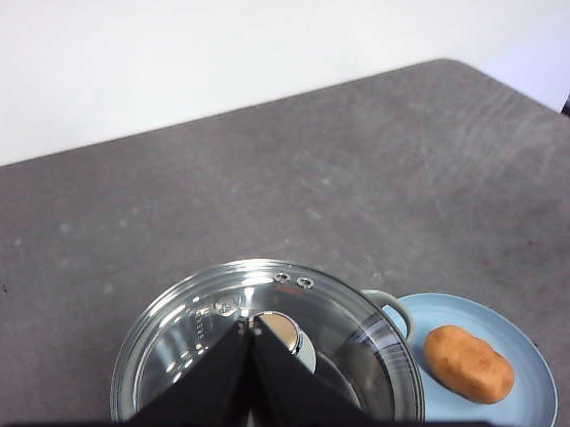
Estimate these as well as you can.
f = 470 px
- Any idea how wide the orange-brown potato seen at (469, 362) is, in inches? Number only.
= 2.4
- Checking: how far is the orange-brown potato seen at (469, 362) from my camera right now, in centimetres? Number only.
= 46.9
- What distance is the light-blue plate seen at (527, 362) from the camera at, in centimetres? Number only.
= 51.9
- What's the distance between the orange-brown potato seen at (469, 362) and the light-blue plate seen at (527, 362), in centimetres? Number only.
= 10.1
